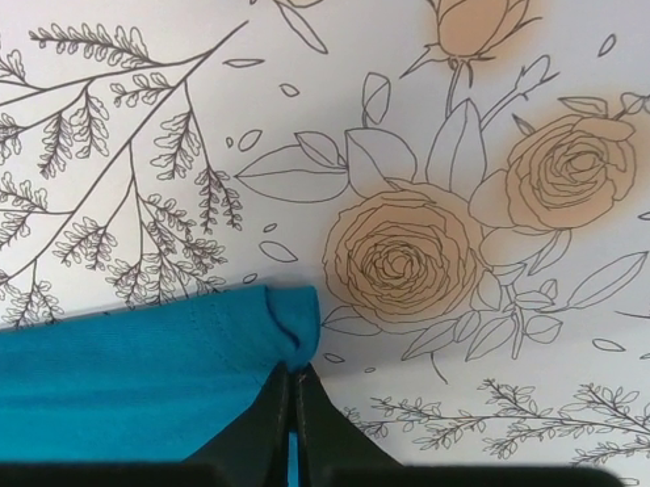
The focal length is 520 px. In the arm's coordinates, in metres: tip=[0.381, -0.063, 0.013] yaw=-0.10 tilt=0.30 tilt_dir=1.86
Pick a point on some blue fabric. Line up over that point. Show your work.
Blue fabric: pixel (142, 385)
Where the gripper would land: (295, 366)
Offset right in the picture: about -0.047 m
Offset up in the picture: about -0.011 m
Picture right, in the arm's axes = (cos(yaw), sin(yaw)) = (cos(-0.10), sin(-0.10)) = (0.995, -0.100)
Picture up, in the arm's axes = (-sin(yaw), cos(yaw)) = (0.100, 0.995)
Move = offset right * picture right + offset up * picture up = -0.047 * (0.995, -0.100) + (-0.011) * (0.100, 0.995) = (-0.048, -0.006) m
Target = tip + move = (0.381, -0.063) + (-0.048, -0.006) = (0.333, -0.069) m
Distance to move = sqrt((-0.048)^2 + (-0.006)^2) = 0.048 m
Lined up already (within 0.02 m)? 0.048 >= 0.02, so no
